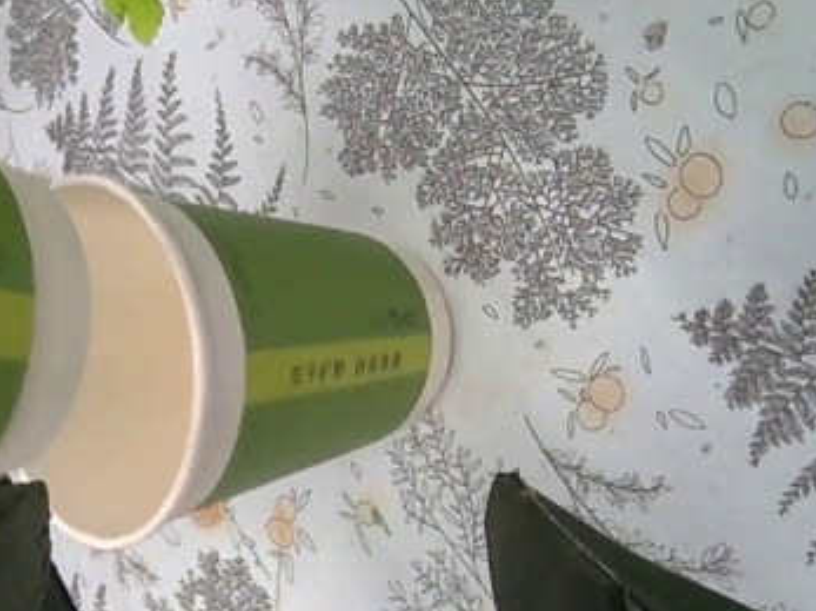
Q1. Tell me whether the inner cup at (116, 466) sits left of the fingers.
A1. yep

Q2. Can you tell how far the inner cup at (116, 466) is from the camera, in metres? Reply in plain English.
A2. In camera coordinates, the inner cup at (116, 466) has a depth of 0.214 meters.

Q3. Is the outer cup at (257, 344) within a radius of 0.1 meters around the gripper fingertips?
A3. yep

